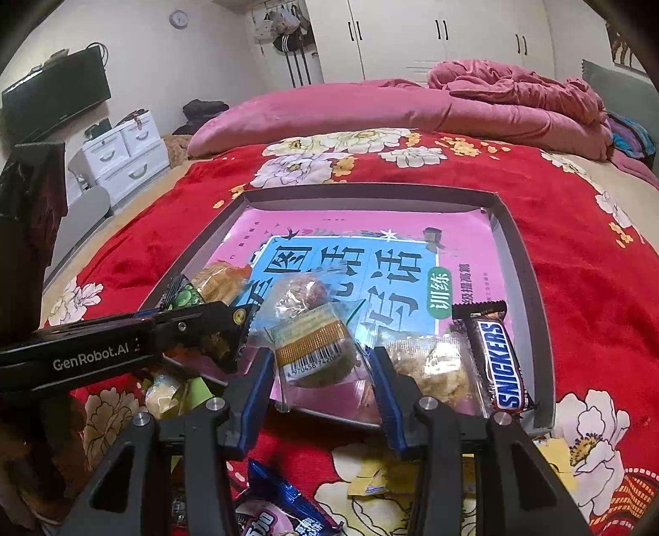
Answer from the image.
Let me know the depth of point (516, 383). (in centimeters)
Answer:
10.2 centimetres.
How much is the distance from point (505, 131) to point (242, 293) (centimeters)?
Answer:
68.0 centimetres.
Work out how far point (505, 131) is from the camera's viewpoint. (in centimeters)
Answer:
46.7 centimetres.
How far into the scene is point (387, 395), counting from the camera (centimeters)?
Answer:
8.0 centimetres.
